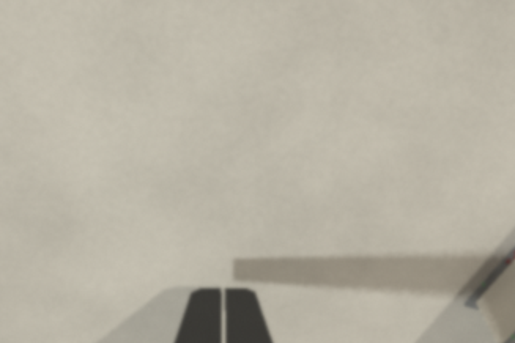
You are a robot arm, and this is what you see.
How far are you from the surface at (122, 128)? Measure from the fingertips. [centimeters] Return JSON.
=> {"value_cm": 4}
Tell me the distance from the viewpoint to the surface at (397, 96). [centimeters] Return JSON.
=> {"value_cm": 9}
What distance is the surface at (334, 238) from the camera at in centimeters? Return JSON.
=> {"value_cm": 11}
